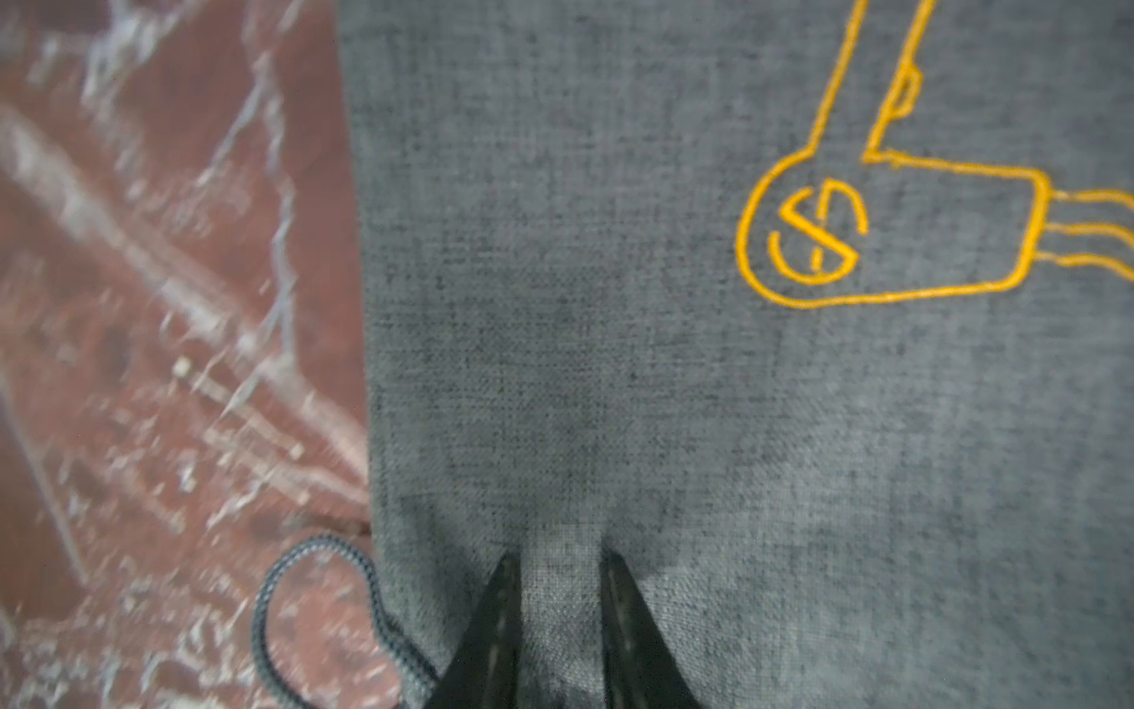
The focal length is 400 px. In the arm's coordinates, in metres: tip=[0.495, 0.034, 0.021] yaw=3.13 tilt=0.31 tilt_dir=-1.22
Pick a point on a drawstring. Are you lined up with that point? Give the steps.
Drawstring: pixel (321, 543)
Spot straight below the gripper: (559, 576)
Error right in the image ≈ -0.062 m
Error up in the image ≈ 0.001 m
Image right, in the arm's axes = (cos(yaw), sin(yaw)) = (cos(3.13), sin(3.13)) = (-1.000, 0.012)
Image up, in the arm's axes = (-sin(yaw), cos(yaw)) = (-0.012, -1.000)
Move = error right * image right + error up * image up = -0.062 * (-1.000, 0.012) + 0.001 * (-0.012, -1.000) = (0.062, -0.002) m
Goal = tip + move = (0.495, 0.034) + (0.062, -0.002) = (0.557, 0.032) m
Length of the move = sqrt(0.062^2 + (-0.002)^2) = 0.062 m
Lined up (within 0.02 m)? 0.062 >= 0.02, so no
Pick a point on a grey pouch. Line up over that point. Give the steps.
Grey pouch: pixel (675, 399)
Spot straight below the gripper: (559, 576)
Error right in the image ≈ 0.025 m
Error up in the image ≈ 0.042 m
Image right, in the arm's axes = (cos(yaw), sin(yaw)) = (cos(3.13), sin(3.13)) = (-1.000, 0.012)
Image up, in the arm's axes = (-sin(yaw), cos(yaw)) = (-0.012, -1.000)
Move = error right * image right + error up * image up = 0.025 * (-1.000, 0.012) + 0.042 * (-0.012, -1.000) = (-0.026, -0.042) m
Goal = tip + move = (0.495, 0.034) + (-0.026, -0.042) = (0.469, -0.008) m
Length of the move = sqrt((-0.026)^2 + (-0.042)^2) = 0.049 m
Lined up before the move (within 0.02 m)? 0.049 >= 0.02, so no
